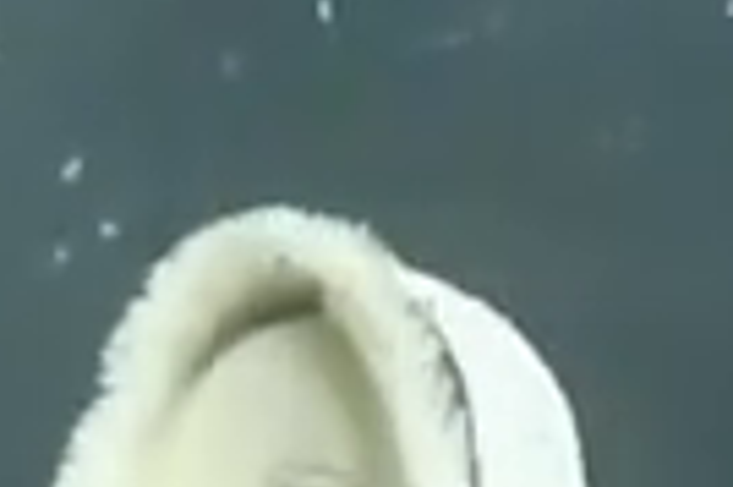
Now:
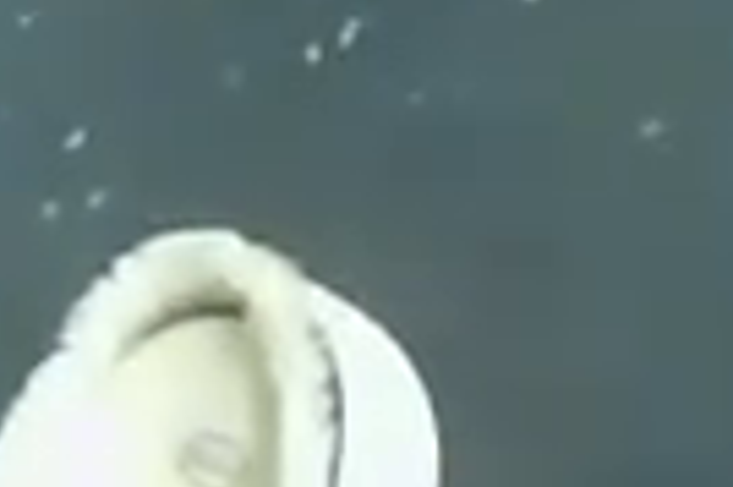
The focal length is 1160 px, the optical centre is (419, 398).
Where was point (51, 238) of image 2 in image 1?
[66, 284]
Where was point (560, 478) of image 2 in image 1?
[712, 427]
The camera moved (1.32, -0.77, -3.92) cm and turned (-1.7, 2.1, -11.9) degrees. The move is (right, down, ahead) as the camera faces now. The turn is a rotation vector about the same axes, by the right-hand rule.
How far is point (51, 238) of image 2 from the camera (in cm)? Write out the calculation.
In image 1: (66, 284)
Lens distortion: too large to triangulate
Depth by eye: about 28.1 cm
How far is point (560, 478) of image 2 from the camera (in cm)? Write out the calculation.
In image 1: (712, 427)
Lens distortion: small
Without the rotation = (712, 427) rotated by (1.7, -2.1, 11.9) degrees = (659, 448)
Parallax in x = 659 - 560 = 99 px
Pixels from centre = 659 - 419 = 240 px
Depth = (focal length * move right - pixels from centre * move ahead) / parallax = (1160 * 1.32 - 240 * (-3.92)) / 99 = (1531.2 - (-940.8)) / 99 = 2472 / 99 = 25.0 cm
